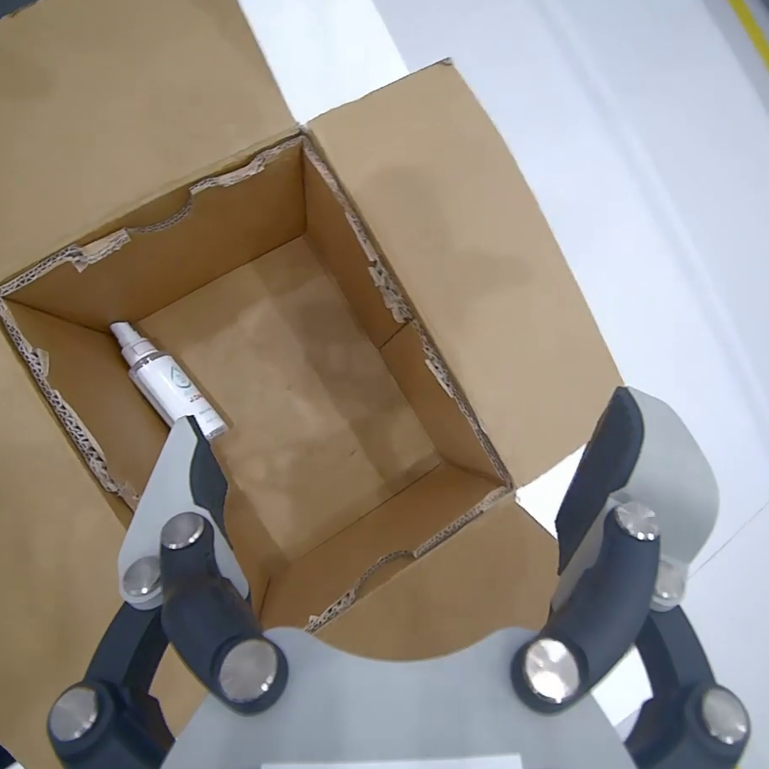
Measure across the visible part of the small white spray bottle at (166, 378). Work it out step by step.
Actual size ≈ 3.6 cm
Edge pixels: (145, 396), (180, 368)
Size in pixels = √((180 - 145)² + (396 - 368)²) = 45 px
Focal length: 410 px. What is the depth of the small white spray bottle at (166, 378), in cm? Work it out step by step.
Depth = focal length × actual size / size in pixels = 410 × 3.6 / 45 = 32.8 cm
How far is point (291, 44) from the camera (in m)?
0.448
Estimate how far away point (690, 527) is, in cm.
8.0
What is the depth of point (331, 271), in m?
0.431
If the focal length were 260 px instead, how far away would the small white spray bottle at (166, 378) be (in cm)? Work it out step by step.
Depth = focal length × actual size / size in pixels = 260 × 3.6 / 45 = 20.8 cm
